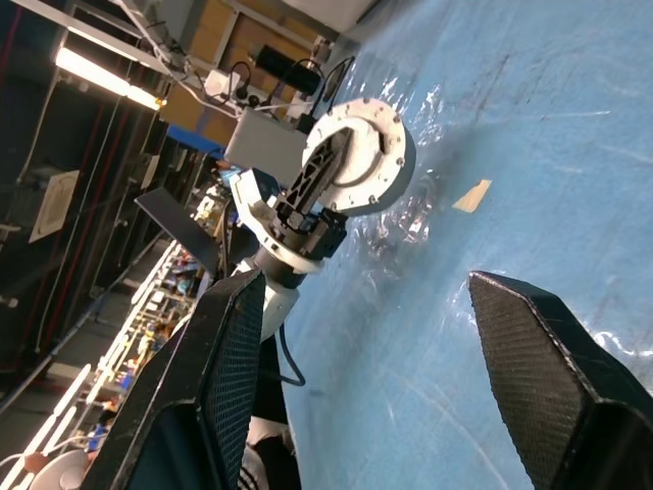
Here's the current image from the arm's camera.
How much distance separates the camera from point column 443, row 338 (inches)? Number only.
9.6
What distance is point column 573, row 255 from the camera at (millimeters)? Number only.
183
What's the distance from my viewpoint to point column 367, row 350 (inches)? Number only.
12.8
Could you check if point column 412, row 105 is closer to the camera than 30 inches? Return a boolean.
True
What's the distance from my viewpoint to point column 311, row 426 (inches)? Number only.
14.3
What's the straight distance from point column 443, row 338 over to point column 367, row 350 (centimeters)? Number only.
9.2
